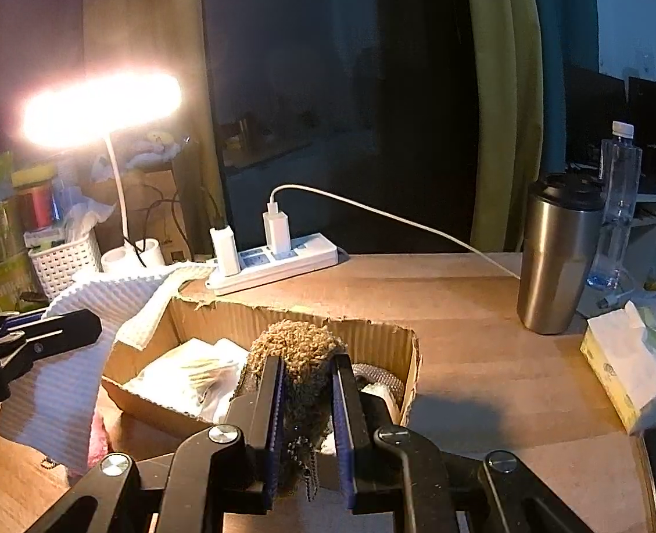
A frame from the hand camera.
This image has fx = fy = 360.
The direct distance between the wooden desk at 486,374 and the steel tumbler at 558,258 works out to 5 in.
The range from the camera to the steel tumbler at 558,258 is 12 in.
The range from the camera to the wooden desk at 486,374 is 12 in.
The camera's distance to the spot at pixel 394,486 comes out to 3 in.
